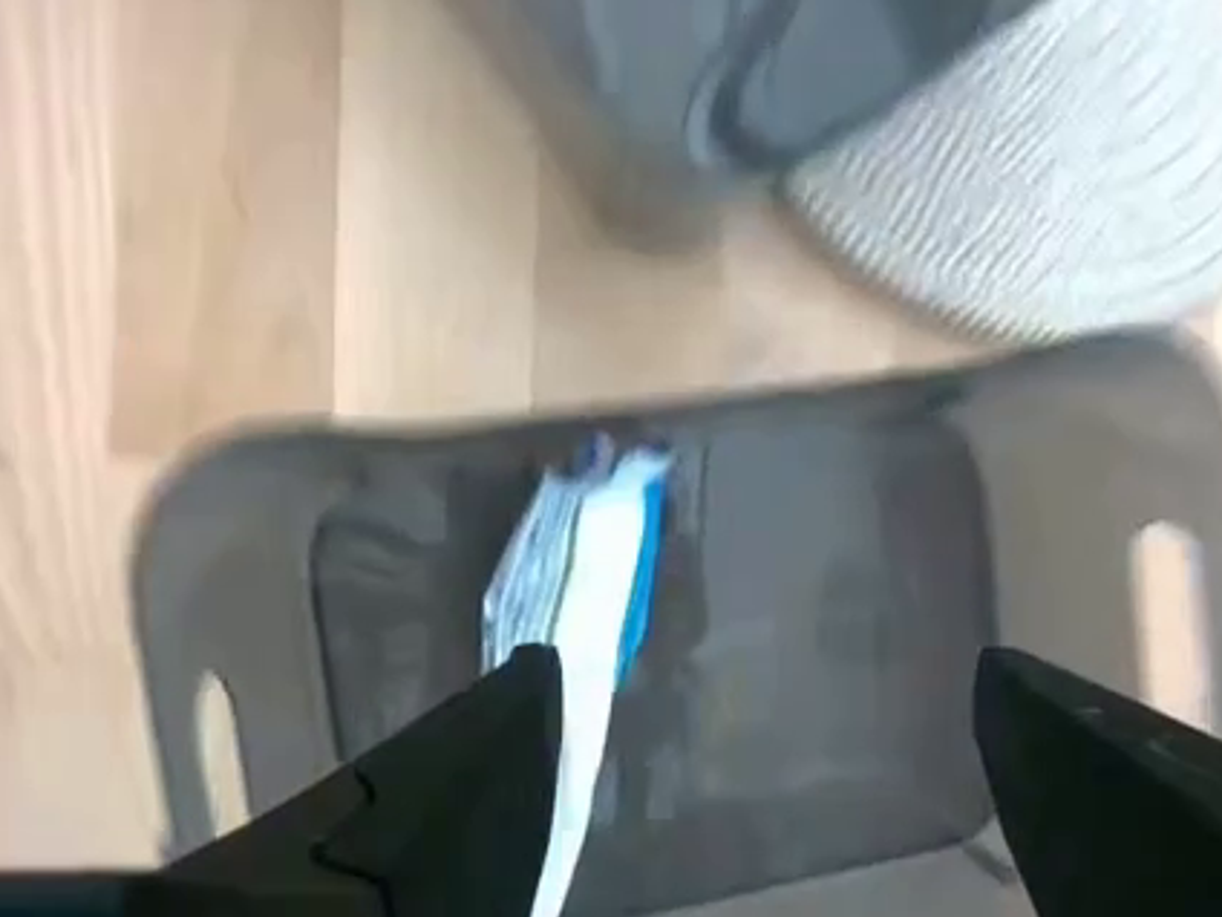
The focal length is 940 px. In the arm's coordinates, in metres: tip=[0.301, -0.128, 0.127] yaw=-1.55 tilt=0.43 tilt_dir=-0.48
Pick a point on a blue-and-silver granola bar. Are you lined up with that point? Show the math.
Blue-and-silver granola bar: pixel (586, 578)
Spot straight below the gripper: (630, 614)
Error right in the image ≈ -0.010 m
Error up in the image ≈ 0.008 m
Image right, in the arm's axes = (cos(yaw), sin(yaw)) = (cos(-1.55), sin(-1.55)) = (0.021, -1.000)
Image up, in the arm's axes = (-sin(yaw), cos(yaw)) = (1.000, 0.021)
Move = error right * image right + error up * image up = -0.010 * (0.021, -1.000) + 0.008 * (1.000, 0.021) = (0.008, 0.010) m
New position = tip + move = (0.301, -0.128) + (0.008, 0.010) = (0.309, -0.118) m
Distance to move = sqrt(0.008^2 + 0.010^2) = 0.013 m
Lined up (within 0.02 m)? 0.013 < 0.02, so yes
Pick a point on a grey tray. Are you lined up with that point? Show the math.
Grey tray: pixel (1056, 549)
Spot straight below the gripper: (630, 614)
Error right in the image ≈ 0.106 m
Error up in the image ≈ 0.015 m
Image right, in the arm's axes = (cos(yaw), sin(yaw)) = (cos(-1.55), sin(-1.55)) = (0.021, -1.000)
Image up, in the arm's axes = (-sin(yaw), cos(yaw)) = (1.000, 0.021)
Move = error right * image right + error up * image up = 0.106 * (0.021, -1.000) + 0.015 * (1.000, 0.021) = (0.017, -0.106) m
New position = tip + move = (0.301, -0.128) + (0.017, -0.106) = (0.318, -0.234) m
Distance to move = sqrt(0.017^2 + (-0.106)^2) = 0.107 m
Lined up (within 0.02 m)? 0.107 >= 0.02, so no
